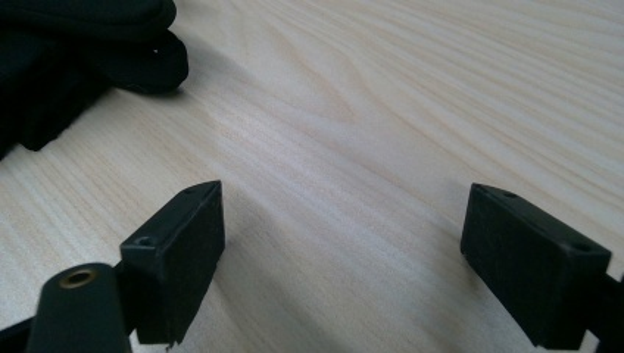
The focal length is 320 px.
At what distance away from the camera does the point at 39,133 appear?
120mm

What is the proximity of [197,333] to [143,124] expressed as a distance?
0.082 meters

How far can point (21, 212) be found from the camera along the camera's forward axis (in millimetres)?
109

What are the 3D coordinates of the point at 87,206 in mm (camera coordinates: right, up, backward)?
(-78, -11, -110)

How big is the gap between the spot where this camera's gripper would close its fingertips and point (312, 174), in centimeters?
1.2

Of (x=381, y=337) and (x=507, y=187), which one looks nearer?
(x=381, y=337)

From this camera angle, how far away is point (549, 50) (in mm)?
147

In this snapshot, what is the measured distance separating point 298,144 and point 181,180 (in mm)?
44

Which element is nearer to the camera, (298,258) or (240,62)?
(298,258)

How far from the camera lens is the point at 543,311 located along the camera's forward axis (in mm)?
64

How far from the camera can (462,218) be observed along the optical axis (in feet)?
0.357

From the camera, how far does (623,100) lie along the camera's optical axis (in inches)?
5.22

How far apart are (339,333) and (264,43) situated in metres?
0.125

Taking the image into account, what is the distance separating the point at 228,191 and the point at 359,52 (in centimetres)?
8.7

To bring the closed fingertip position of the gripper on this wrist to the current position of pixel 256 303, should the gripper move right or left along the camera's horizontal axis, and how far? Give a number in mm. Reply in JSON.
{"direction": "left", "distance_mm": 25}

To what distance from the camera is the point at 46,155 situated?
4.73 inches

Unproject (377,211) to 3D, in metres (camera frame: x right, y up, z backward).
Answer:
(0.023, -0.012, -0.110)

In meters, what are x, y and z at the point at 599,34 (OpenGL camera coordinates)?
(0.138, 0.068, -0.153)

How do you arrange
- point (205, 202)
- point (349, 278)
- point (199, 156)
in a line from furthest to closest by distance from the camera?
1. point (199, 156)
2. point (349, 278)
3. point (205, 202)

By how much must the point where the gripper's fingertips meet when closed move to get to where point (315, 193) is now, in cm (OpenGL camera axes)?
(-0.7, 0.0, 0.0)

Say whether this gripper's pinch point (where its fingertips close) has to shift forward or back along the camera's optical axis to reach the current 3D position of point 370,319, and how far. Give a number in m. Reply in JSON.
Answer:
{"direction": "back", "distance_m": 0.019}

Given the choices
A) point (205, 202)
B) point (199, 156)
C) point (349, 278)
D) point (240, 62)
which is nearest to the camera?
point (205, 202)

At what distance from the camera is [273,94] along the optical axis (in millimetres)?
134

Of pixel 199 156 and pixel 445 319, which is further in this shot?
pixel 199 156

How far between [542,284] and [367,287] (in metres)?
0.046

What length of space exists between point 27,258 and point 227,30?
0.396ft

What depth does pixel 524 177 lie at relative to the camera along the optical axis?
116 mm
